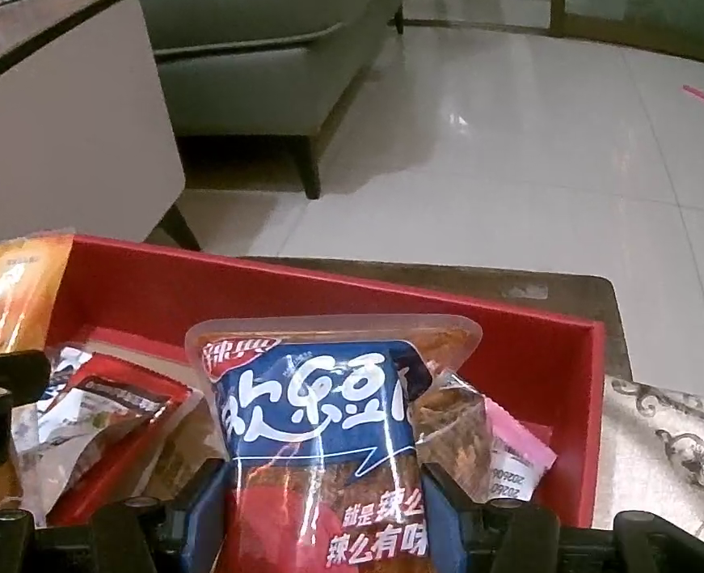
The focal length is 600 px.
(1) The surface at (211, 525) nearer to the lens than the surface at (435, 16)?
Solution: yes
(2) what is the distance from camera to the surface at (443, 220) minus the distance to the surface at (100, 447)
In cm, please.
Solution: 65.9 cm
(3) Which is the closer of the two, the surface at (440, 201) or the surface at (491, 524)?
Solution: the surface at (491, 524)
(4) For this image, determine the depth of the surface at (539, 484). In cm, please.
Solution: 22.5 cm
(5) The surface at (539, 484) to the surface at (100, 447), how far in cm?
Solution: 17.6 cm
